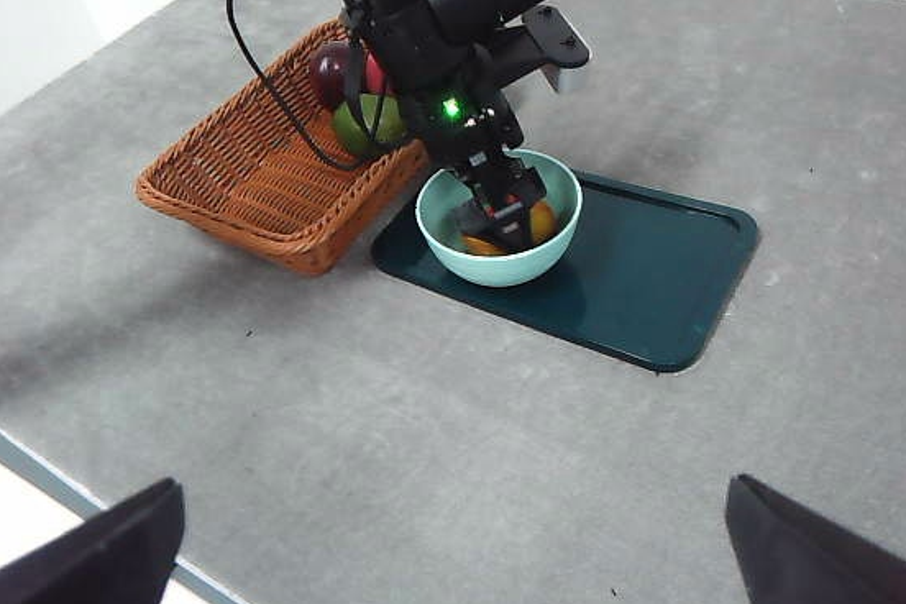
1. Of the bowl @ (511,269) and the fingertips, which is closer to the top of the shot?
the bowl @ (511,269)
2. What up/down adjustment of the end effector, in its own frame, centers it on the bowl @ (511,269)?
down 79 mm
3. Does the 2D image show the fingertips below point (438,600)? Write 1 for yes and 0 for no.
0
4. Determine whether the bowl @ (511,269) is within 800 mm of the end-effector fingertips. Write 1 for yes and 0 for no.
1
